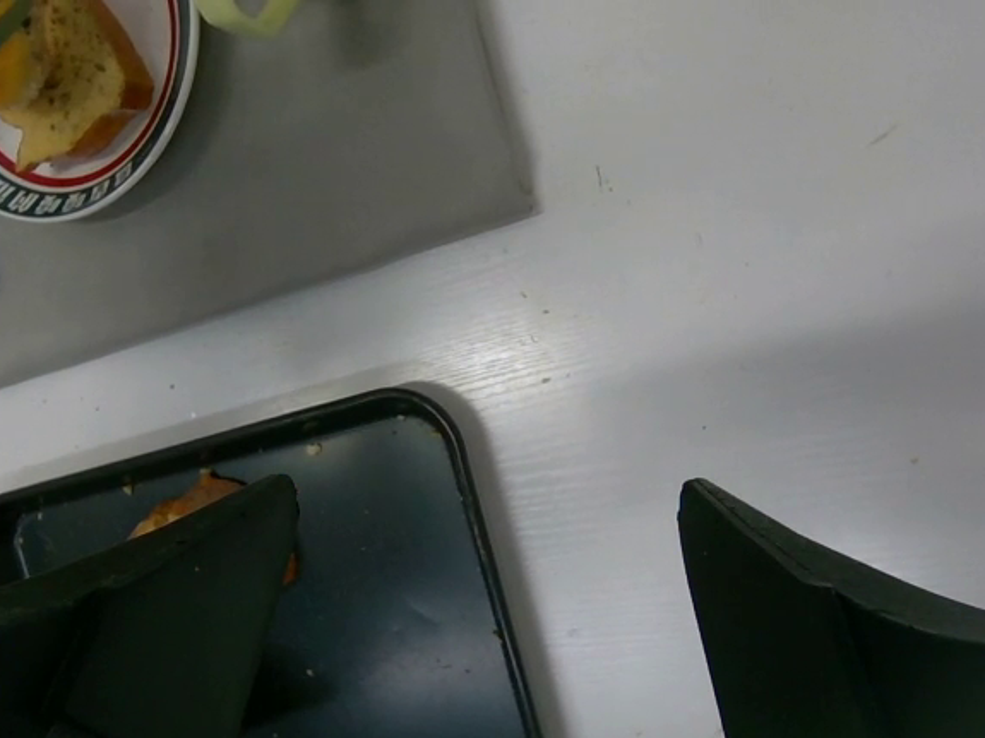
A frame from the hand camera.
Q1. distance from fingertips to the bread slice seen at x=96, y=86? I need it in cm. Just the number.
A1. 33.5

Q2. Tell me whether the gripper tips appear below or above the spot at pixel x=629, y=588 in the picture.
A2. Above.

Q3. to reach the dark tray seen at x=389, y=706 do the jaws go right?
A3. Nope.

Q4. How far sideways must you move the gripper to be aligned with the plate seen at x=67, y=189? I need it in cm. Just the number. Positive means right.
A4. -24.2

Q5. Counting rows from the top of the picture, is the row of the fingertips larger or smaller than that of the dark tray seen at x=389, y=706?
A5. Smaller.

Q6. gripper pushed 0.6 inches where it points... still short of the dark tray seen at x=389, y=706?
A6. Yep.

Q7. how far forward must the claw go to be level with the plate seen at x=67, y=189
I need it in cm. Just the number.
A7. 24.7

